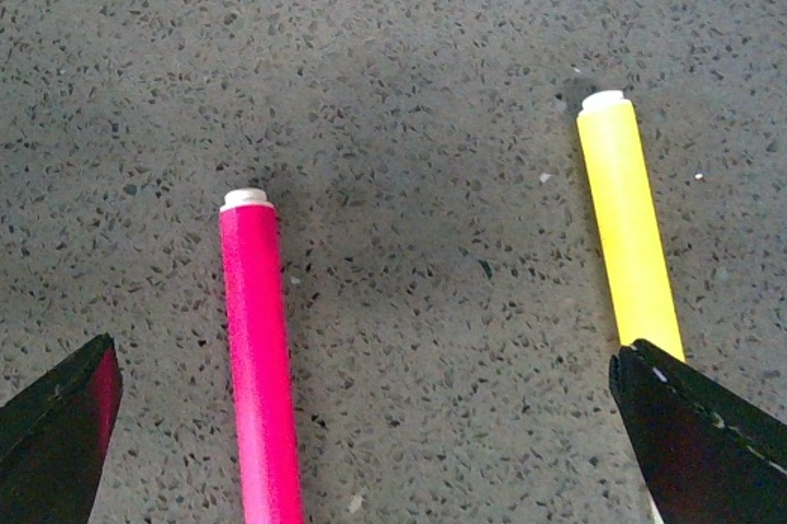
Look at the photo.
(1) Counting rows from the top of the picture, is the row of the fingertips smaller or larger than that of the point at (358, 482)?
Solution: Smaller.
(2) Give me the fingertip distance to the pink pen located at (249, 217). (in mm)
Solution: 69 mm.
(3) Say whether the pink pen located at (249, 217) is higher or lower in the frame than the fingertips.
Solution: Higher.
